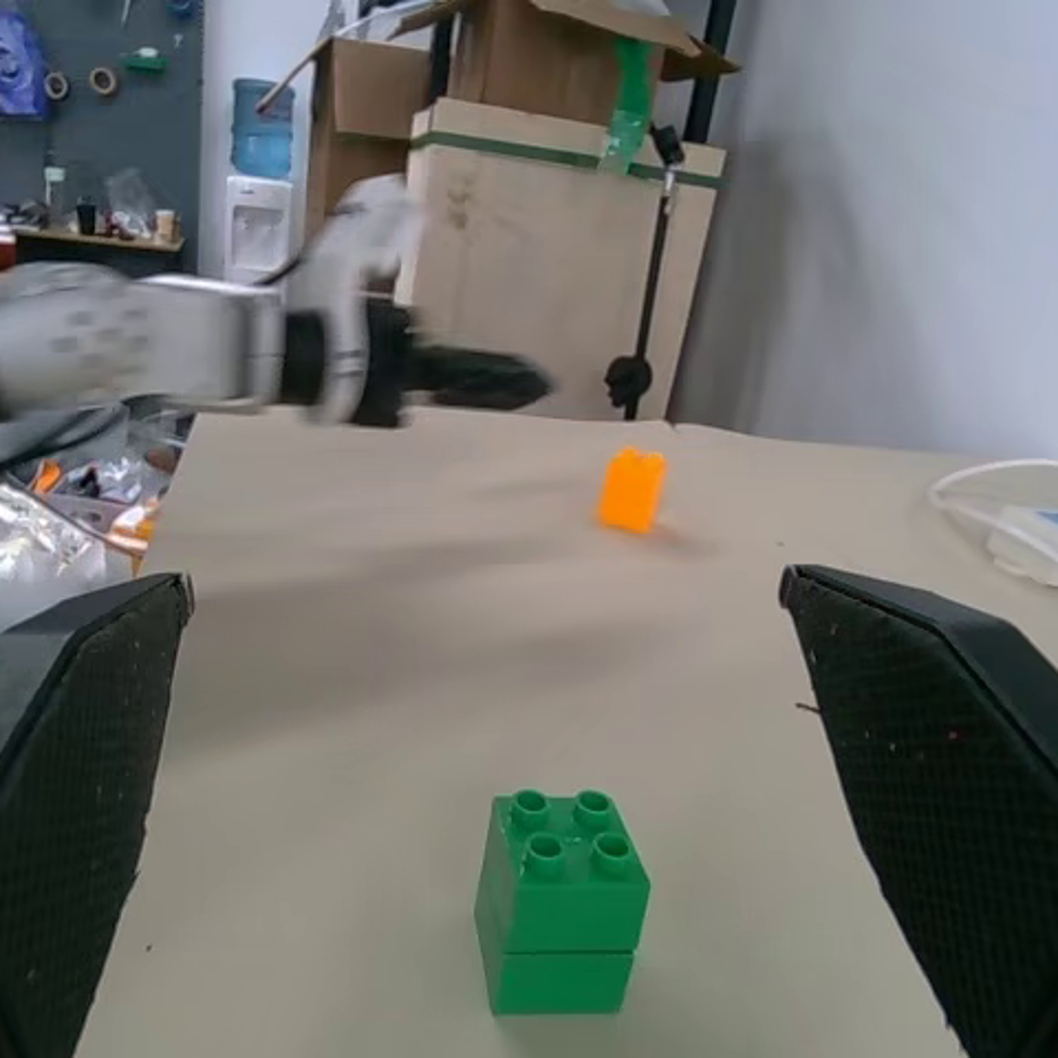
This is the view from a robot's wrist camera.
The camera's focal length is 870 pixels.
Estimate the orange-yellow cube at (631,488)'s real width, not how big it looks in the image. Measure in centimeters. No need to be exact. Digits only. 4
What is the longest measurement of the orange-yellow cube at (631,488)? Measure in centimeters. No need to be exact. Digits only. 5
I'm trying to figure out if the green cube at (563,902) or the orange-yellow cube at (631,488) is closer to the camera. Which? green cube
